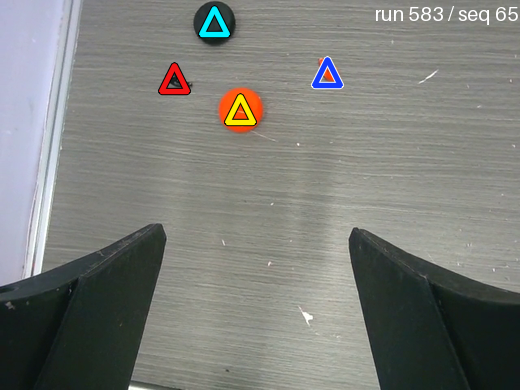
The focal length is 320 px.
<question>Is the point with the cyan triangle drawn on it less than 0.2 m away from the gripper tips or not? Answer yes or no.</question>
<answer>no</answer>
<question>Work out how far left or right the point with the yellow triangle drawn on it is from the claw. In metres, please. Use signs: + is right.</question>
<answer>-0.019</answer>
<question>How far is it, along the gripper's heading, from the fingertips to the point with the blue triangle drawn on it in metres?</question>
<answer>0.248</answer>
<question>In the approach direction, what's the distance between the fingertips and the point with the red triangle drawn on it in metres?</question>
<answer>0.260</answer>
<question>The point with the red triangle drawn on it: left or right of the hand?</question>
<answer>left</answer>
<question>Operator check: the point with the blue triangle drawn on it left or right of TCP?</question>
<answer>right</answer>
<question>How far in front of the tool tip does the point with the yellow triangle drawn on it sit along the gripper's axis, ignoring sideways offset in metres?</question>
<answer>0.211</answer>
